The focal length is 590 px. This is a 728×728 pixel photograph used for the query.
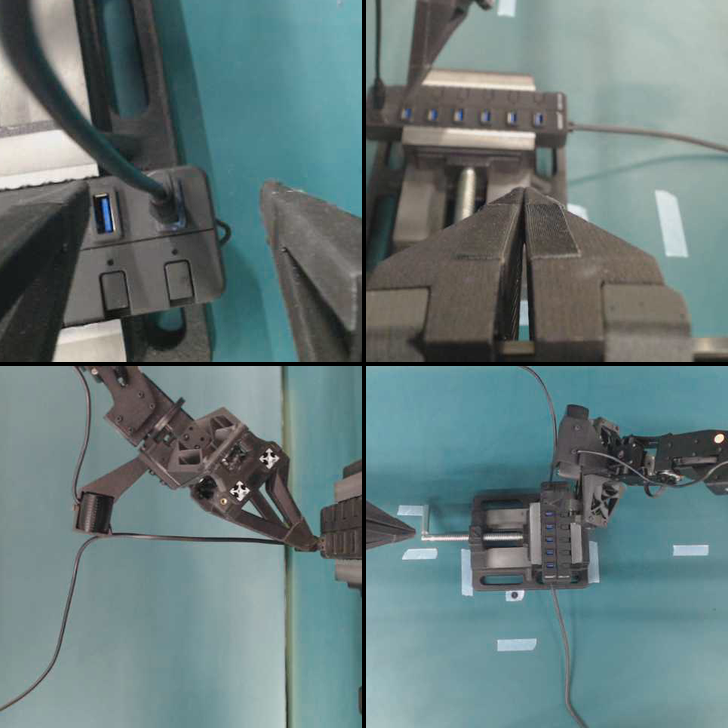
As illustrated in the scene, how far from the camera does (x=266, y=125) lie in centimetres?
25.2

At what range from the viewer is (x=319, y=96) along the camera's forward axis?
0.26 m

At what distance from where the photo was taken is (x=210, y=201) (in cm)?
18.8

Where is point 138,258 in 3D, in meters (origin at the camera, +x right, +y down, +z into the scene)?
(-0.014, 0.025, 0.183)

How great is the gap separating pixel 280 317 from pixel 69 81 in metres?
0.13

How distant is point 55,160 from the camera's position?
7.41 inches

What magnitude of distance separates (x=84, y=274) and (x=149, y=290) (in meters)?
0.02

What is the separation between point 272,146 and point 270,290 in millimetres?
63

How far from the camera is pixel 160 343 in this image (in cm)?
22.6

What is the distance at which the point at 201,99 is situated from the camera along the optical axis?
0.25 meters

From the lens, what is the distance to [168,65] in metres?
0.25

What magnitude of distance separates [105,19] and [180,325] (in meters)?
0.14

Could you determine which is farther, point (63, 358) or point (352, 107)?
point (352, 107)

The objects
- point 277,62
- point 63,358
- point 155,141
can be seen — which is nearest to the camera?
point 63,358

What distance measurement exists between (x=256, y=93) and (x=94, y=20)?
78 mm

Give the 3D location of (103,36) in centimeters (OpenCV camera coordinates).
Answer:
(-3.5, -6.5, 25.5)

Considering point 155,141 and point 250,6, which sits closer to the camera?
point 155,141

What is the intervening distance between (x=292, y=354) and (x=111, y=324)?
91 mm

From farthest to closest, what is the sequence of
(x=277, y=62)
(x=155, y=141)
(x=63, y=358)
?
(x=277, y=62), (x=155, y=141), (x=63, y=358)

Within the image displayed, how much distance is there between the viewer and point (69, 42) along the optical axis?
223 millimetres

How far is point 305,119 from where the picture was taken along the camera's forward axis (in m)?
0.25

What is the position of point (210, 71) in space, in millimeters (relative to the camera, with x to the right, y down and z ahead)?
(13, -49, 255)
